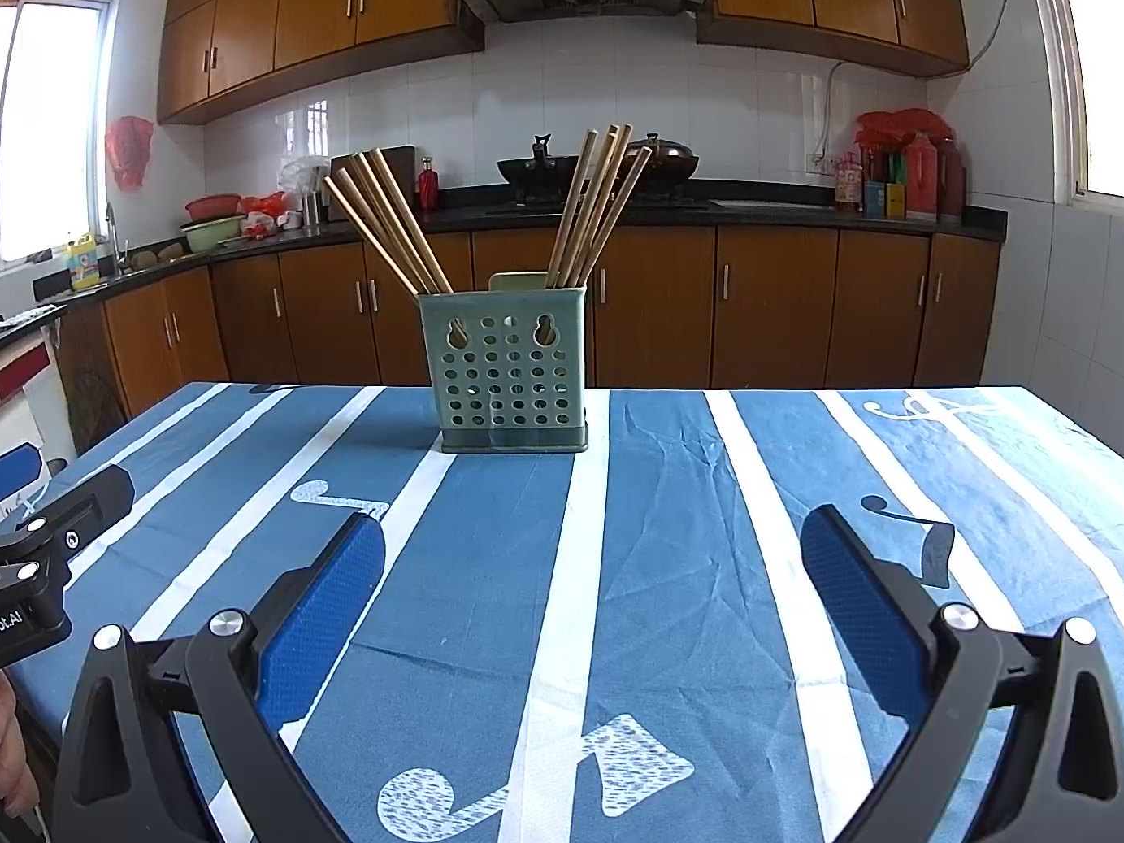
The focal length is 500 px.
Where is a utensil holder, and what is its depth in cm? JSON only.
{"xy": [506, 349], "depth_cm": 38.6}
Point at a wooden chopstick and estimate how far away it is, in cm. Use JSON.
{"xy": [579, 173], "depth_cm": 30.9}
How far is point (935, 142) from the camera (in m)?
1.474
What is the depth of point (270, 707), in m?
0.054
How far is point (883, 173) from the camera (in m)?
1.704
